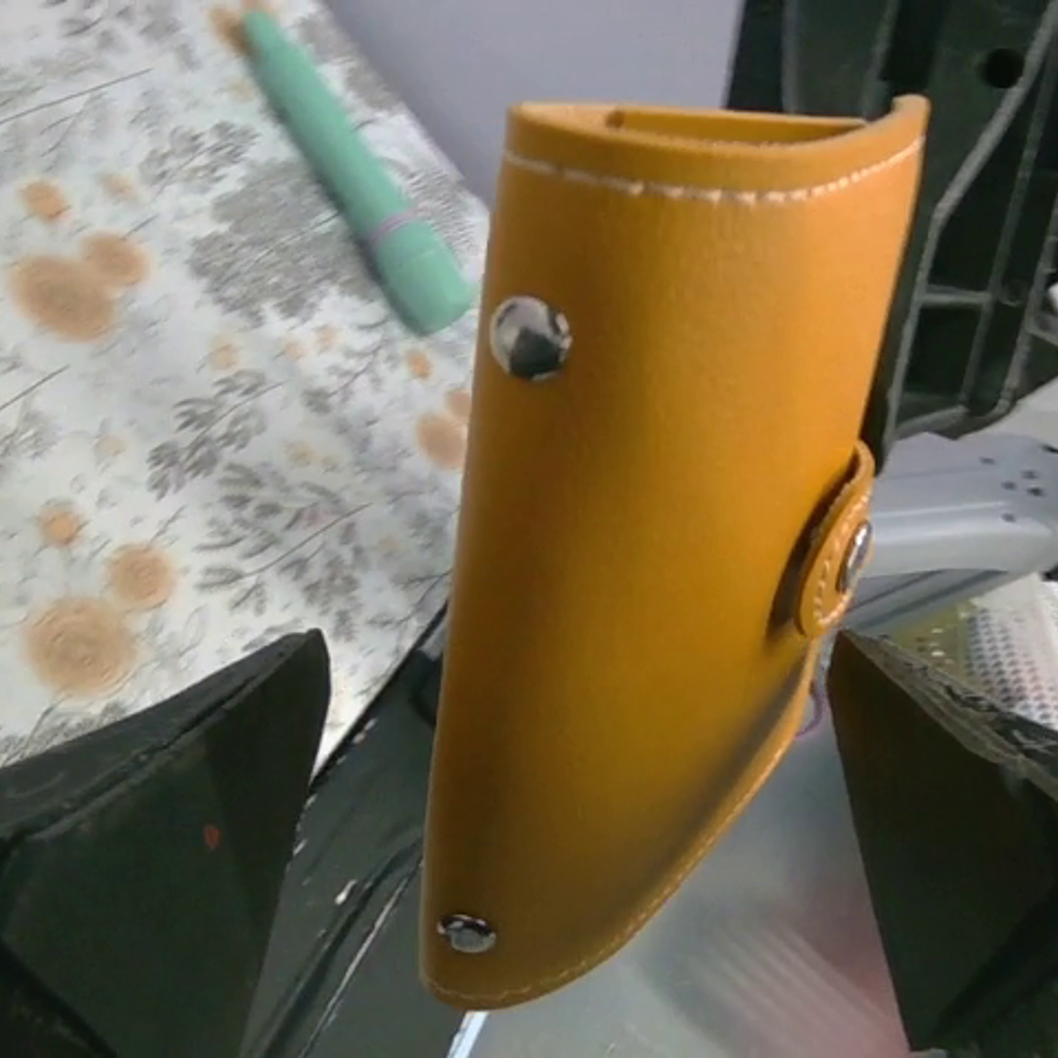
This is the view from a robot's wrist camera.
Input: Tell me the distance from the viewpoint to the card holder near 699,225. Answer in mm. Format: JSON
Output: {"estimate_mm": 72}
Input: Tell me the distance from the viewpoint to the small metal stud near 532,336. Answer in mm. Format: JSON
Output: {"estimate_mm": 76}
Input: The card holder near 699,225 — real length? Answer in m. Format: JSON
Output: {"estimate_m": 0.098}
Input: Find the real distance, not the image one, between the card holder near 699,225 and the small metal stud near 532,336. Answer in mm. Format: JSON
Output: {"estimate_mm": 16}
